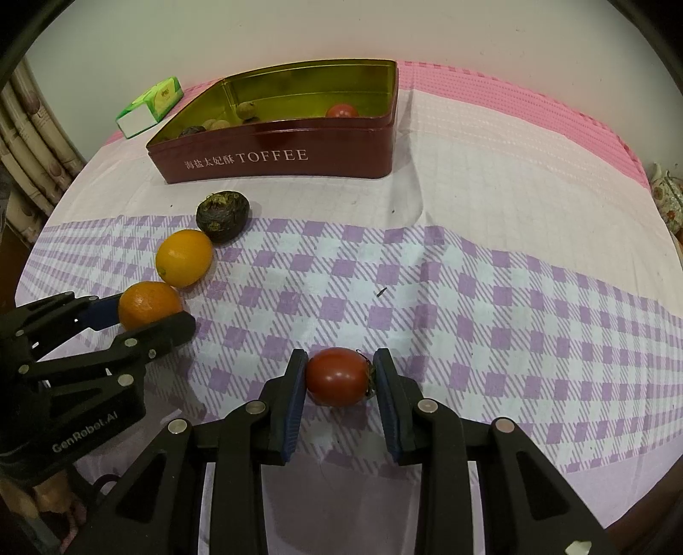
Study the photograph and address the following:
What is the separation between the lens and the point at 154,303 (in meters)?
0.119

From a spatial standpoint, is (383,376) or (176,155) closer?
(383,376)

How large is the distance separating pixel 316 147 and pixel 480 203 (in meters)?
0.126

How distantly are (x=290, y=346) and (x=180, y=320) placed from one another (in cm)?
6.5

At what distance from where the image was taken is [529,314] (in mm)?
129

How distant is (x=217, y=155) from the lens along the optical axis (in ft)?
0.599

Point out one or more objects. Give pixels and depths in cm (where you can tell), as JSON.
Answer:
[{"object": "red tomato", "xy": [337, 376], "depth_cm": 10.5}, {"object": "curtain", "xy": [25, 141]}, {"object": "orange", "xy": [149, 305], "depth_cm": 11.7}]

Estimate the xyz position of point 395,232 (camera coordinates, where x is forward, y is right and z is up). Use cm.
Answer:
(15.9, 3.4, 3.6)

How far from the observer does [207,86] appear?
378 millimetres

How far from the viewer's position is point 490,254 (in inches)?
5.86

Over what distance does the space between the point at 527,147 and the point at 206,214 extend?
1.036 feet

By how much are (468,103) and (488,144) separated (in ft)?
0.351

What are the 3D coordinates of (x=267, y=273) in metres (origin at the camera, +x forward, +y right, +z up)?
(0.158, -0.045, 0.011)

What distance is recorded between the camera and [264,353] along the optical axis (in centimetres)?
13.6

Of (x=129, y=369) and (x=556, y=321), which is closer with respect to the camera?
(x=129, y=369)

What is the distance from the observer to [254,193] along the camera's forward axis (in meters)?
0.192

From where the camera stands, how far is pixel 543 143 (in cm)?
20.7

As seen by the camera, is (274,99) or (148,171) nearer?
(148,171)
